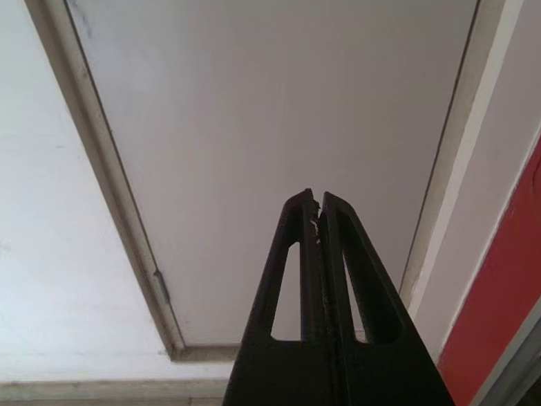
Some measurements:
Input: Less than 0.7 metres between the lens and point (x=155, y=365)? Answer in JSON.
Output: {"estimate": false}
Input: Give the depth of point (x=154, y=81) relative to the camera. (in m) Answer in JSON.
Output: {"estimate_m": 0.568}
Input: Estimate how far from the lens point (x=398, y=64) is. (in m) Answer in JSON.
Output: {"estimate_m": 0.560}
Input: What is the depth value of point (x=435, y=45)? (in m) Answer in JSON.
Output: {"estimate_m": 0.546}
